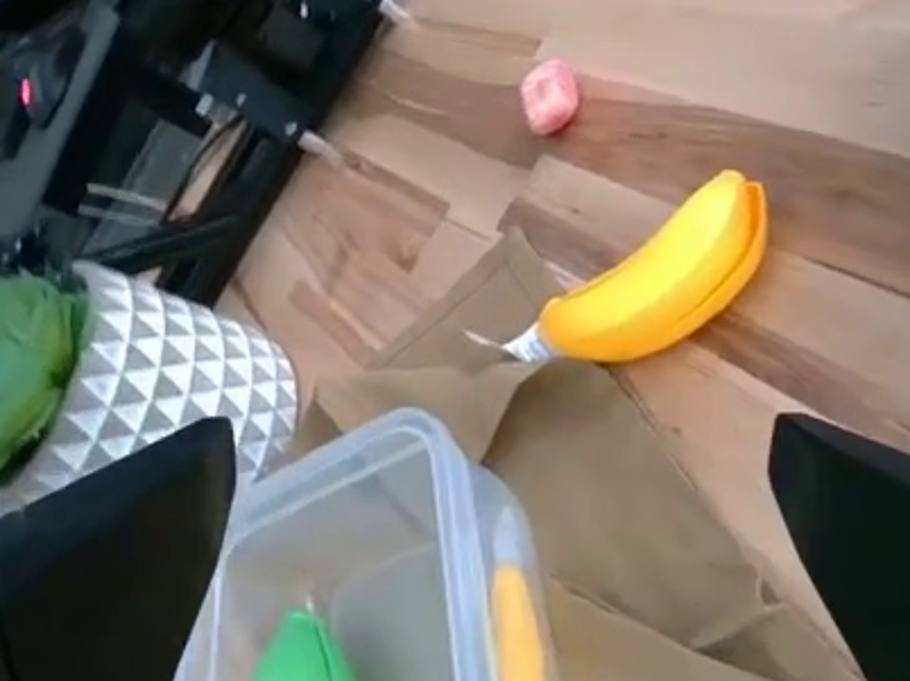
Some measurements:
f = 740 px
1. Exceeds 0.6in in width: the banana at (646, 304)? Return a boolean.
True
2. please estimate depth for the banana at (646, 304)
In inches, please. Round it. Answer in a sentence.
Seen from the camera, the banana at (646, 304) lies at a depth of 10in.
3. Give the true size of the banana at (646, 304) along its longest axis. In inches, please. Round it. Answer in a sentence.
Along its longest axis, the banana at (646, 304) measures 3in.
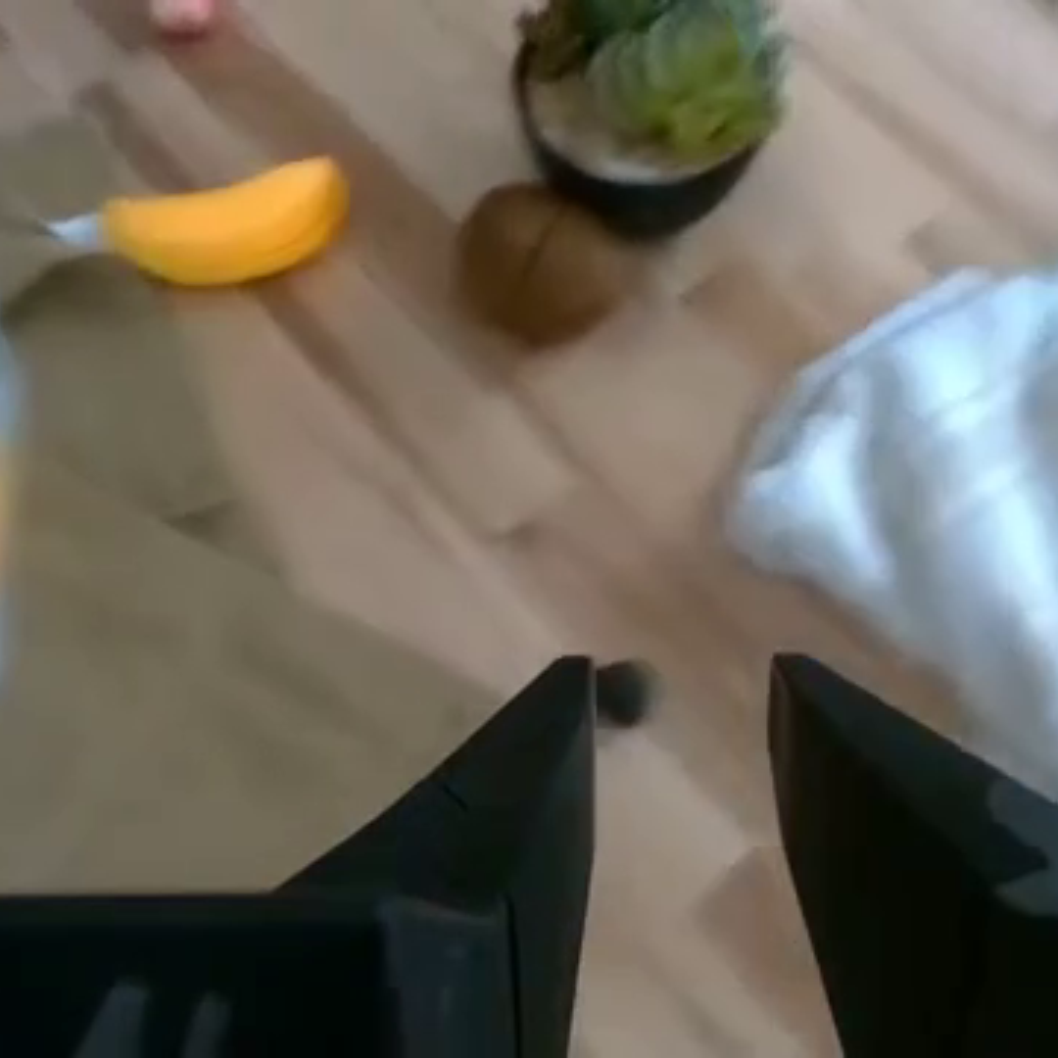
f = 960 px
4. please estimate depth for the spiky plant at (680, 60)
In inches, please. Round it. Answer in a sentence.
Seen from the camera, the spiky plant at (680, 60) lies at a depth of 13in.
